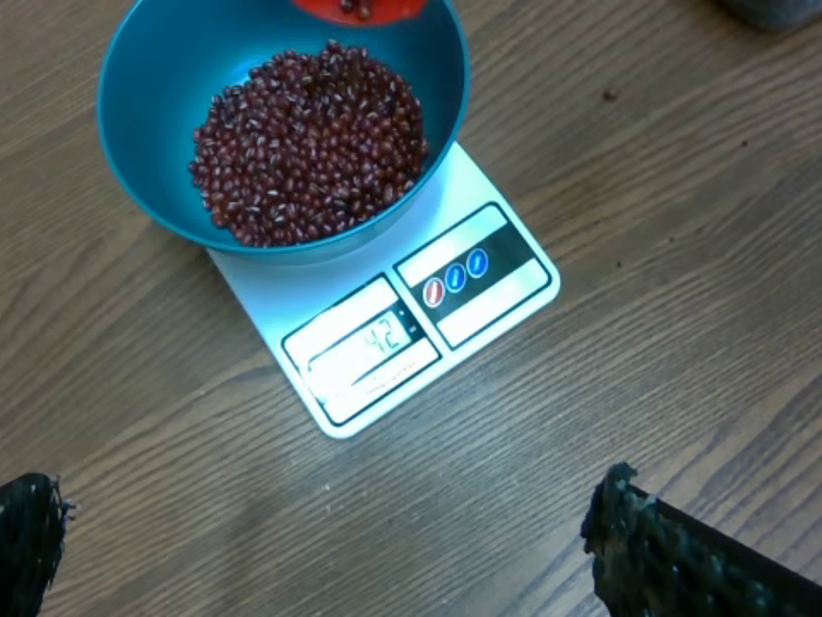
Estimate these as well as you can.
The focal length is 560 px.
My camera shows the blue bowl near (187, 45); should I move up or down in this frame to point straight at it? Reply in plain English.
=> Camera frame says up.
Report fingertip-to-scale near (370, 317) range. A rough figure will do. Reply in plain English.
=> Estimated at 21 cm.
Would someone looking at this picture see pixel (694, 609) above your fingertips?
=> No.
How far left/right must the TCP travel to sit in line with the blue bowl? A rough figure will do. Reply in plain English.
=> Roughly 8 cm left.
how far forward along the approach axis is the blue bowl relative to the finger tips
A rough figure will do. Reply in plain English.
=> Approx. 25 cm.
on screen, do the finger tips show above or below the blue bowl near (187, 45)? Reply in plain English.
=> The finger tips appear below the blue bowl near (187, 45) in the picture.
